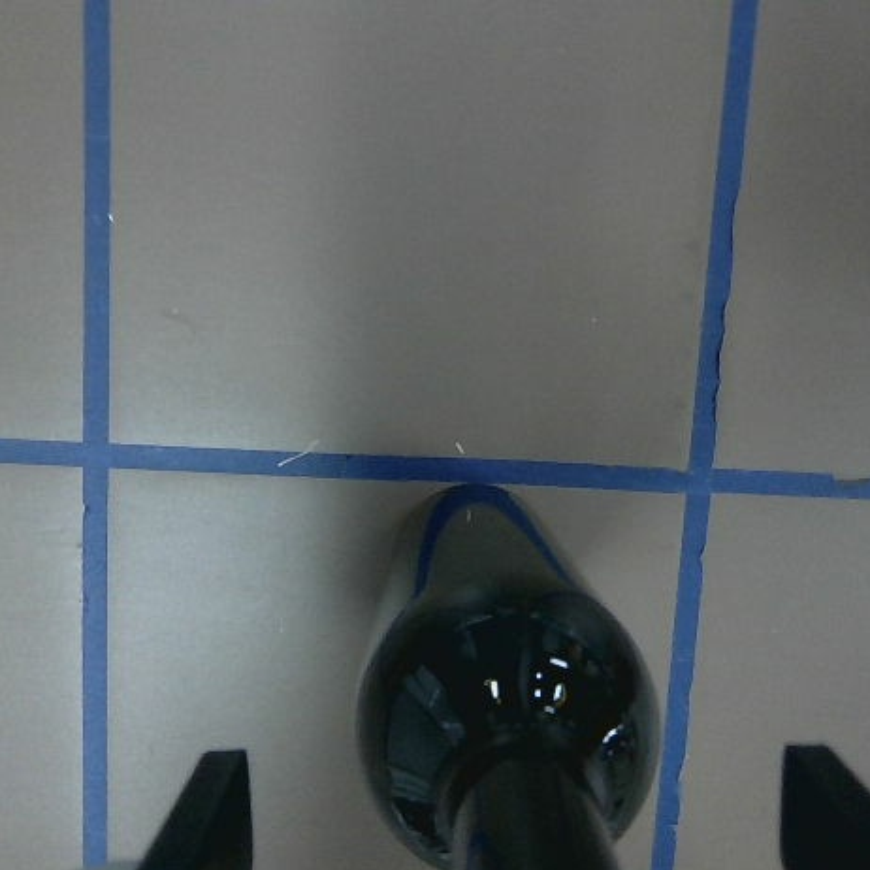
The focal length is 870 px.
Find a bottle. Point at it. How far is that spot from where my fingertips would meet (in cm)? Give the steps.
Where the fingertips would meet: at (509, 767), depth ≈ 16.0 cm
Bottle: at (509, 714), depth ≈ 18.0 cm
Forward = object depth - fingertip depth = 18.0 - 16.0 = 2.0 cm
Right of the fingertips ≈ 0.1 cm
Down from the fingertips ≈ -0.4 cm
Total distance = √(forward² + right² + down²) = √(2.0² + 0.1² + (-0.4)²) = 2.0 cm
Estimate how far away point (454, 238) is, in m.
0.34
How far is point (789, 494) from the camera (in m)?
0.35
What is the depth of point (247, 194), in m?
0.33
